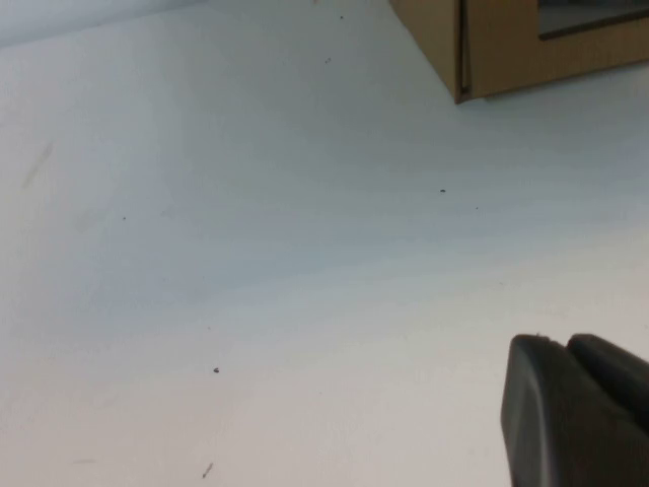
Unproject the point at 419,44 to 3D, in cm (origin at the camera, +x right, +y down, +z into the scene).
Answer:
(8.0, -16.6, 50.2)

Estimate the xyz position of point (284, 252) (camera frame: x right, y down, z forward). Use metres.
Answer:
(-0.020, 0.002, 0.352)

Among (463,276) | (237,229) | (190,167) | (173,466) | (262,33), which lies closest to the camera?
(173,466)

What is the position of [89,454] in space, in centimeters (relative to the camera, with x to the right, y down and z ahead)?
(-10.1, 9.0, 27.4)

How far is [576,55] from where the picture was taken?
41.9cm

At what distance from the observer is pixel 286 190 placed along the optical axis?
15.67 inches

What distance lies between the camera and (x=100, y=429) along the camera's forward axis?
28.2 cm

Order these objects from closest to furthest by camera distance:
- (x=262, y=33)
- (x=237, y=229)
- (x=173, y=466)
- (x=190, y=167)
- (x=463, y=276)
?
(x=173, y=466), (x=463, y=276), (x=237, y=229), (x=190, y=167), (x=262, y=33)

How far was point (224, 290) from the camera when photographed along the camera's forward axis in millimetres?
337

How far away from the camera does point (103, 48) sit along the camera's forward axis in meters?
0.646

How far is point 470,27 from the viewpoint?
39.4 centimetres

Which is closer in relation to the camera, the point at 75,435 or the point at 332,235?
the point at 75,435

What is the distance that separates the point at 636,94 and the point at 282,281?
0.267 m

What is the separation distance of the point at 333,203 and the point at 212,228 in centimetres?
7.6

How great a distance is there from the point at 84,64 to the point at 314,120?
298 millimetres

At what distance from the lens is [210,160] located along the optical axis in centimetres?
44.2

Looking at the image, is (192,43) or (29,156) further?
(192,43)

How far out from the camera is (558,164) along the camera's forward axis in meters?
0.367

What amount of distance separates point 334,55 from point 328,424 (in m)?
0.366

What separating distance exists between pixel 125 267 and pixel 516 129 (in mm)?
261

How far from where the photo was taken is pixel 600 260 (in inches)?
12.01

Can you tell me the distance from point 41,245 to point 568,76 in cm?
37.0

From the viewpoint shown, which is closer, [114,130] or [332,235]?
[332,235]
